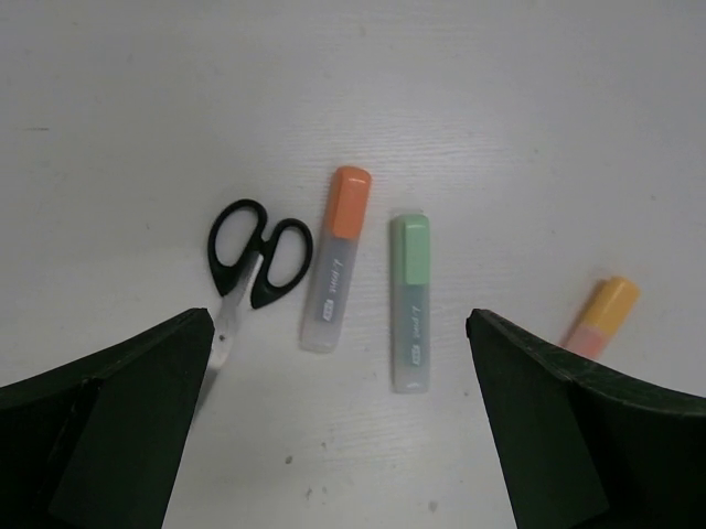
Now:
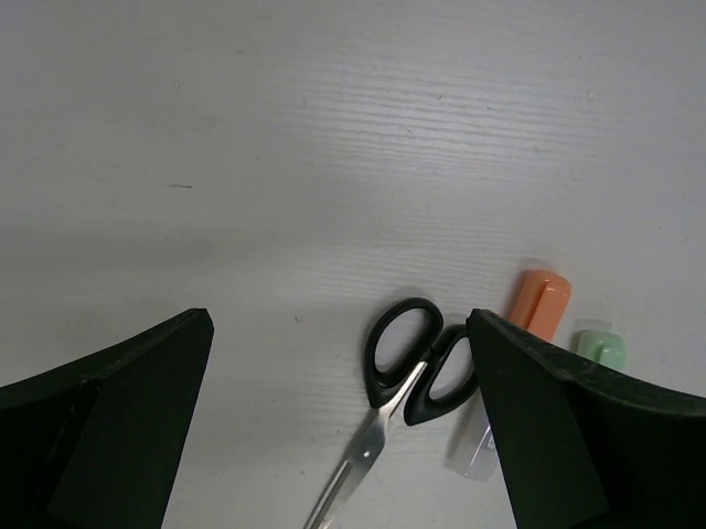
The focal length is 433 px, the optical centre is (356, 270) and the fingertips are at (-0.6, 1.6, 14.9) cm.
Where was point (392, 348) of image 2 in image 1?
[229, 243]
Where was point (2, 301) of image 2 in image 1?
out of view
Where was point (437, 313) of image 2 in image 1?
[261, 209]
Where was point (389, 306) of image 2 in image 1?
[222, 209]
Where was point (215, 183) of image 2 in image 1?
[67, 124]
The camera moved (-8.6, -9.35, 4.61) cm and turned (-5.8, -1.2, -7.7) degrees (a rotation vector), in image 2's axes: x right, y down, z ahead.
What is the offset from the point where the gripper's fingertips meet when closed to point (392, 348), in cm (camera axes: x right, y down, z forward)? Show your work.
In image 1: (229, 243)
Lens distortion: small
Without the rotation = (229, 243) rotated by (5.8, 1.2, 7.7) degrees = (245, 183)
Shift in y = 183 - 348 = -165 px
Pixels from centre = 183 - 270 = -87 px
Depth = (focal length · move down - pixels from centre · move ahead) / shift = (433 · (-9.35) - (-87) · 4.61) / (-165) = (-4048.55 - (-401.07)) / (-165) = -3647.48 / (-165) = 22.1 cm
Right of the camera = (x - centre x) · depth / focal length = (392 - 356) · 22.1 / 433 = 1.8 cm
Down from the camera = (y - centre y) · depth / focal length = (348 - 270) · 22.1 / 433 = 4.0 cm
Offset = (right, down, depth) - fingertips = (1.8, 4.0, 22.1) - (-0.6, 1.6, 14.9) = (2.4, 2.4, 7.2) cm
Between the fingers? no
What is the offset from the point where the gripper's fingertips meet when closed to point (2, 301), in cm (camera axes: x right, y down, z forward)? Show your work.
In image 1: out of view, so can't triangulate
Depth ≈ 19.6 cm
Right of the camera ≈ -16.2 cm
Down from the camera ≈ 1.4 cm
Offset = (right, down, depth) - fingertips = (-16.2, 1.4, 19.6) - (-0.6, 1.6, 14.9) = (-15.6, -0.2, 4.7) cm
Between the fingers? no
